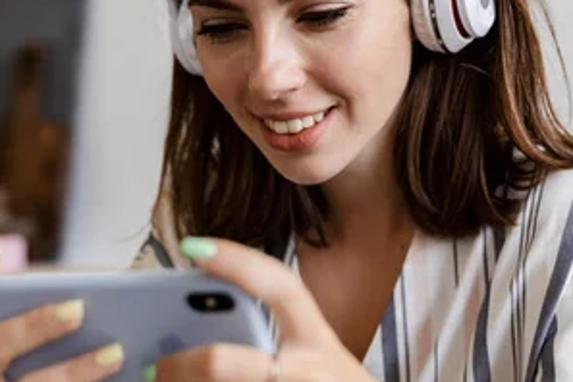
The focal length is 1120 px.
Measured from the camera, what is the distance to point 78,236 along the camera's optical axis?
2.41m

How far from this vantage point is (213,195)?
3.97ft

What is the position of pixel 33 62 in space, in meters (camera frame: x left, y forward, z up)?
(0.55, 2.42, 0.28)

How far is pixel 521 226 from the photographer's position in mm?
1034

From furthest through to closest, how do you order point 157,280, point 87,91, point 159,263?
point 87,91, point 159,263, point 157,280

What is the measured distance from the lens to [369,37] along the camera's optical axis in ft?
3.16

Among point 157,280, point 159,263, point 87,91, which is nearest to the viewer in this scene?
point 157,280

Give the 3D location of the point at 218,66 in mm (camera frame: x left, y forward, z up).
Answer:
(60, 993, 111)

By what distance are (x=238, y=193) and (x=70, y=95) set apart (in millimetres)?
1274

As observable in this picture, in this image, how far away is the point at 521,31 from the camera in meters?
1.06

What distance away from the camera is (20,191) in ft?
7.94

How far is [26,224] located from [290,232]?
1232 millimetres

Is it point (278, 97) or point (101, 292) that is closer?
point (101, 292)

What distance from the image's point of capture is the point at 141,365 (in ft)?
2.10

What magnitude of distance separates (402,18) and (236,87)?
0.54 ft

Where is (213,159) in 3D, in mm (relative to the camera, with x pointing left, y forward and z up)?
(80, 1223, 35)

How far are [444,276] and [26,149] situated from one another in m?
1.54

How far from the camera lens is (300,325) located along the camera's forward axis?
59 centimetres

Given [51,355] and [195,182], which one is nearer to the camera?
[51,355]

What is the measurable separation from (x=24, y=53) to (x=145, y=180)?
16.9 inches

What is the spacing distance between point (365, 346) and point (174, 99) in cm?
35

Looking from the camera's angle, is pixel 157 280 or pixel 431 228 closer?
pixel 157 280

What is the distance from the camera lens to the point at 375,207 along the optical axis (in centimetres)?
115
